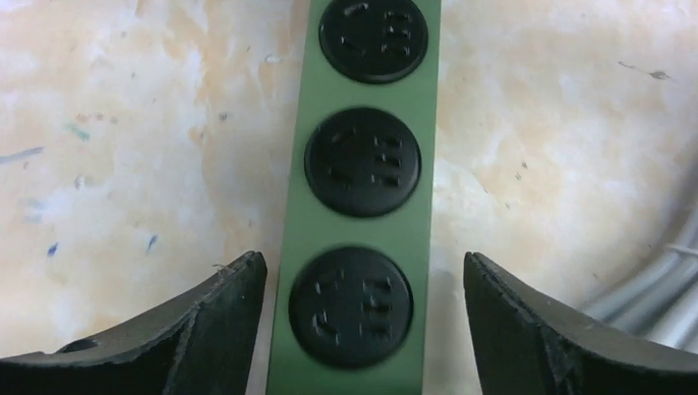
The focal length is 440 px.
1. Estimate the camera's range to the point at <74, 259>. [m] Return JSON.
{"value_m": 0.157}
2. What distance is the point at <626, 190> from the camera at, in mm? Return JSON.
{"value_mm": 172}
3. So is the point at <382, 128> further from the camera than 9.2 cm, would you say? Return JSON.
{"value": true}
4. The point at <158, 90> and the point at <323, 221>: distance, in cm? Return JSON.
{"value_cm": 9.0}
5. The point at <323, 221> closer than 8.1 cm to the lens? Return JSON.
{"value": false}
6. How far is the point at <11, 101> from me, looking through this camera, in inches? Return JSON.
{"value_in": 6.6}
